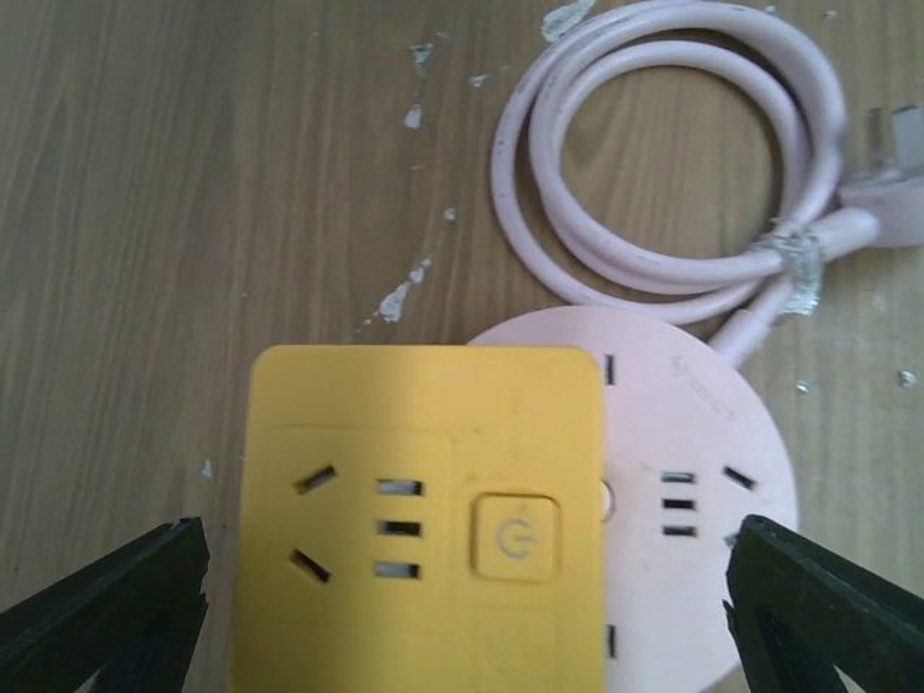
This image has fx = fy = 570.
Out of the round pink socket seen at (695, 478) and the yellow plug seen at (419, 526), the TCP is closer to the yellow plug.
